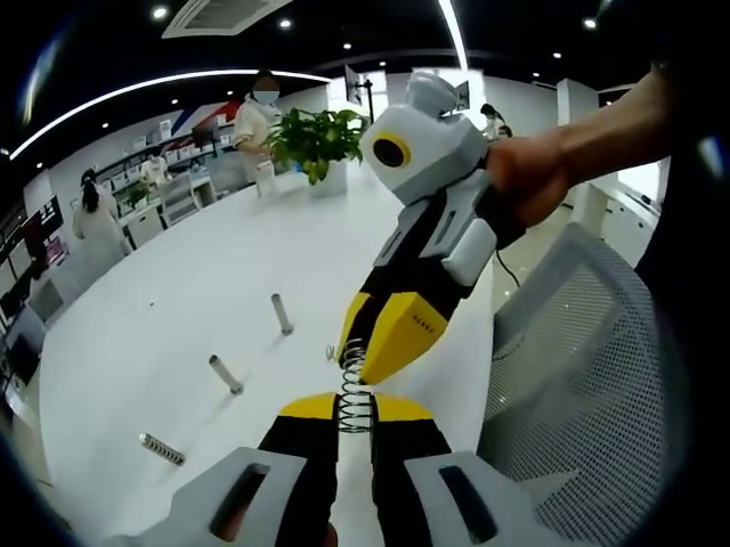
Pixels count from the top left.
The point at <329, 243> or the point at <175, 218>: which one is nearer the camera?
The point at <329, 243>
Work out how far the point at <556, 196> is from the camera's viewpoint. Use cm.
Around 13.2 cm
the depth at the point at <372, 196> (cm)?
Around 76.3 cm
What's the as-the-crow-flies distance from the point at <269, 377> to the point at <549, 255> (cm)?
Around 35.5 cm
please estimate depth for the point at <542, 141>
Use cm.
Around 12.3 cm
Depth reading at the point at <549, 255> (cm)?
Around 21.8 cm
Give me the range from the camera to the point at <269, 377>. Use cm.
Around 24.5 cm
